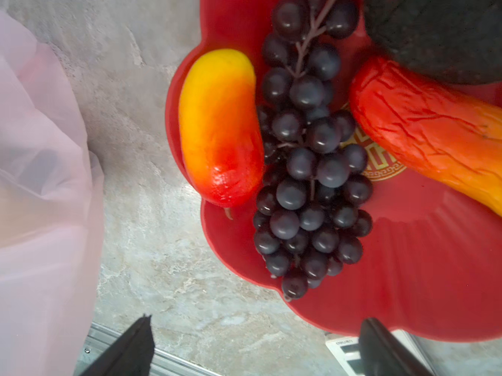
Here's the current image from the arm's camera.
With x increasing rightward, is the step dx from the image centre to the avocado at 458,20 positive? Yes.
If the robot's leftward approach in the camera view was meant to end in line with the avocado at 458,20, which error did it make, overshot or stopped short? Overshot.
